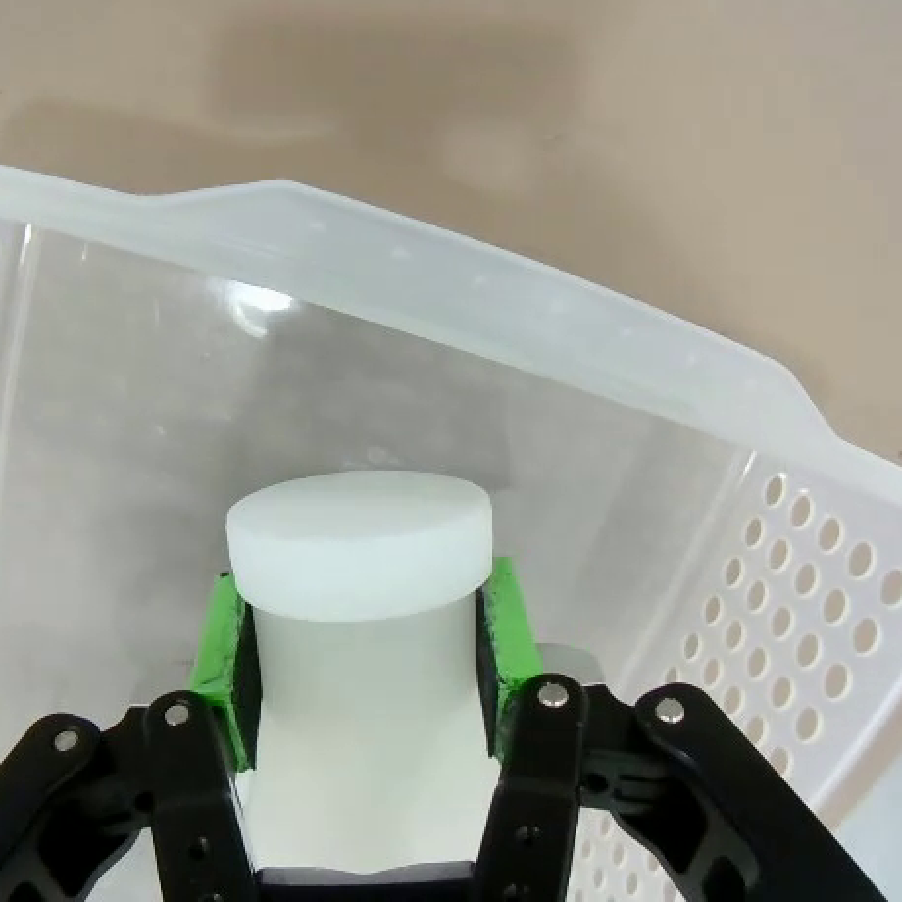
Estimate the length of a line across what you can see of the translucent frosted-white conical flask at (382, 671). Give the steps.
Real span ≈ 4.0 cm
Edges: (263, 674), (472, 669)
Apparent span = √((472 − 263)² + (674 − 669)²) = 209 px
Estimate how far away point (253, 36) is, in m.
0.129
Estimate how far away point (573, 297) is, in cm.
7.7
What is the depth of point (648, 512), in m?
0.171
